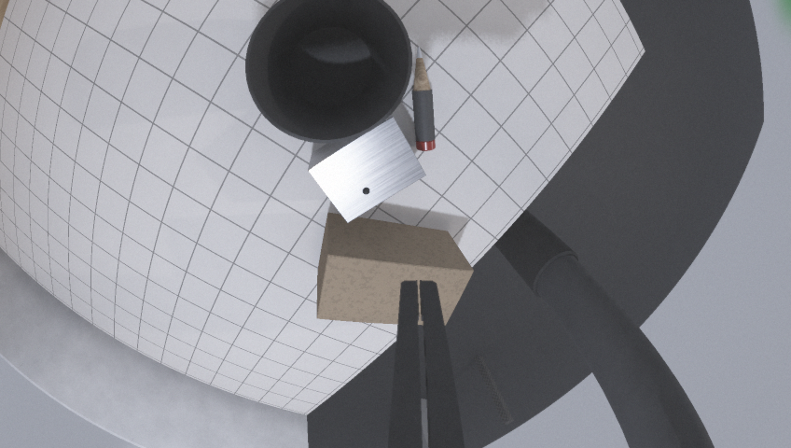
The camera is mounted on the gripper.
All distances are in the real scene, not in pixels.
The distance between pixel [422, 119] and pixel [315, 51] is 11.1 centimetres.
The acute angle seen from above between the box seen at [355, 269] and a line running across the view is 16 degrees.
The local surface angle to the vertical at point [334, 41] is 90 degrees.
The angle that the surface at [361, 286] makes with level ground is 0 degrees.
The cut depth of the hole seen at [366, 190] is 1.1 centimetres.
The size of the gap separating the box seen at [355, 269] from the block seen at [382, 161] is 1.7 centimetres.
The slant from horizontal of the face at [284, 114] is 85 degrees.
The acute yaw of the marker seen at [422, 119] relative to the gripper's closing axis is 84 degrees.
